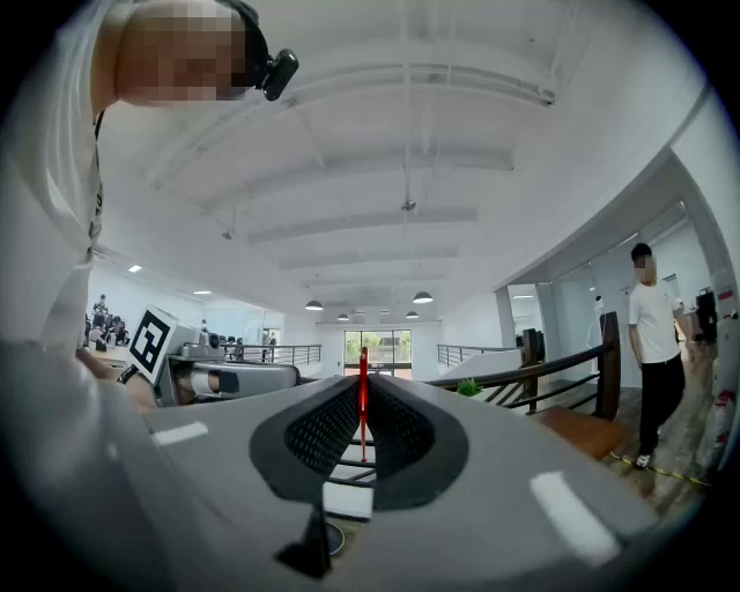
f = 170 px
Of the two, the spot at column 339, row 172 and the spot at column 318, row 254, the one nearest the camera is the spot at column 339, row 172.
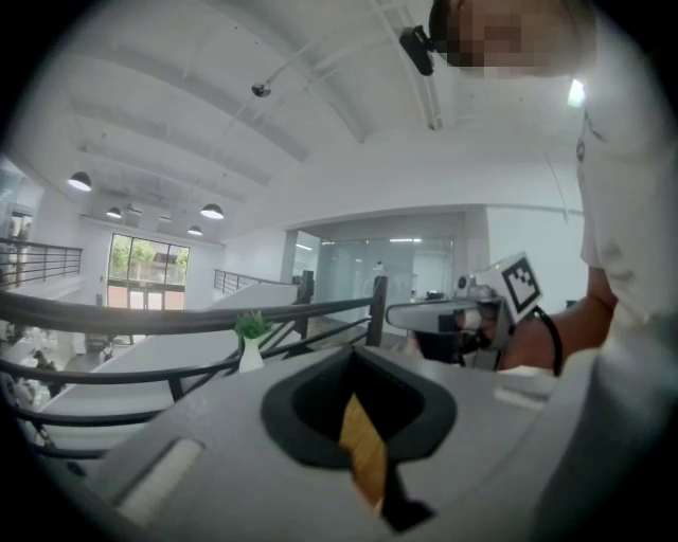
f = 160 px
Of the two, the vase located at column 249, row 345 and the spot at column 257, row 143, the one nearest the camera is the vase located at column 249, row 345.
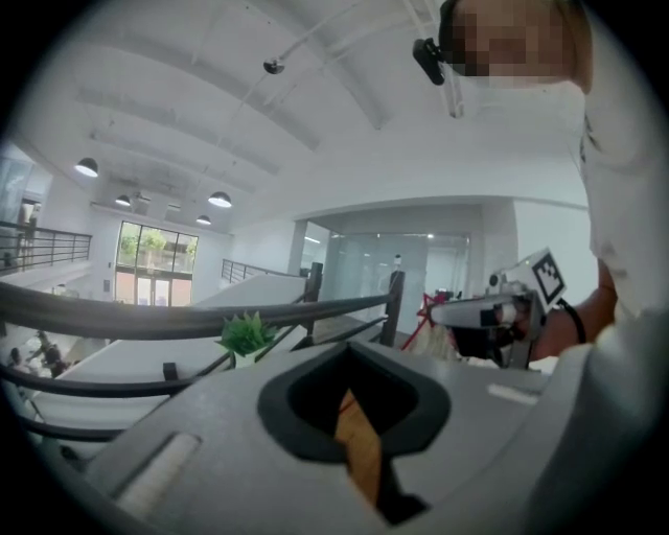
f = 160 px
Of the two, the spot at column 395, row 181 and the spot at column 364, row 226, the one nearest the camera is the spot at column 395, row 181.
